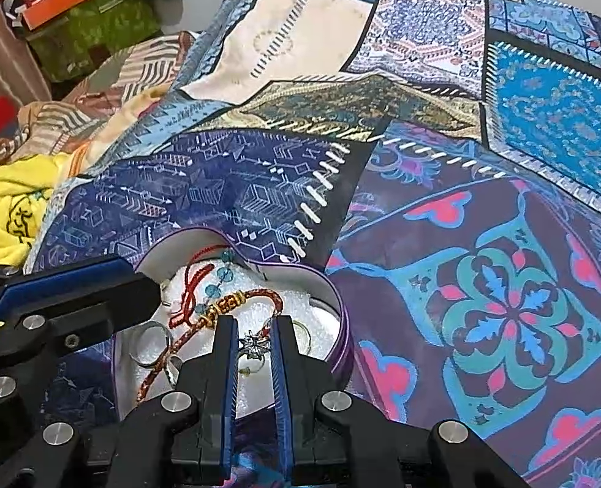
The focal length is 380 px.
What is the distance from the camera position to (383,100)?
286mm

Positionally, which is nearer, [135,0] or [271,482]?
[271,482]

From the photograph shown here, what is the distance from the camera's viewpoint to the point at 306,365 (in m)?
0.095

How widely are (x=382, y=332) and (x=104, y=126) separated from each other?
0.492m

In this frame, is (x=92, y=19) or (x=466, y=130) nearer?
(x=466, y=130)

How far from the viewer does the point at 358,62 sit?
423mm

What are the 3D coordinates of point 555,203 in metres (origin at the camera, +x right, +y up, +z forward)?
(0.158, 0.023, 0.192)

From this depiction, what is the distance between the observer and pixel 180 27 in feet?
4.826

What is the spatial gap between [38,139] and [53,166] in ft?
1.174

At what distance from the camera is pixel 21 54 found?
1216 millimetres

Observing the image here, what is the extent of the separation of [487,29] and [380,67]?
204 millimetres

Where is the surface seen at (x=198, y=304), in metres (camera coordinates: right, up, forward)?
(-0.044, -0.026, 0.159)

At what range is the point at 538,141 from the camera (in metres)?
0.299

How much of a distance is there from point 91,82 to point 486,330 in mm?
1135

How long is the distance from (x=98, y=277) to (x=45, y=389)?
5.8 cm

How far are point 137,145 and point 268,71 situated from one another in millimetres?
202

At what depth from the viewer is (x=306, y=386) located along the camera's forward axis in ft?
0.283

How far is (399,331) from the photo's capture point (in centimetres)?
15.7

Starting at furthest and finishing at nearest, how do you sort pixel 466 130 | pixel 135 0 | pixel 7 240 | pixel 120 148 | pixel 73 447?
pixel 135 0
pixel 7 240
pixel 120 148
pixel 466 130
pixel 73 447

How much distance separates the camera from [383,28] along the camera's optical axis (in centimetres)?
45.8

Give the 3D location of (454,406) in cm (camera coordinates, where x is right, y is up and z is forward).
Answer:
(6.6, -6.7, 13.9)

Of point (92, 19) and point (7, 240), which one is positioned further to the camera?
point (92, 19)

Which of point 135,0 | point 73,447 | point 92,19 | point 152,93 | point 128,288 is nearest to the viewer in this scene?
point 73,447
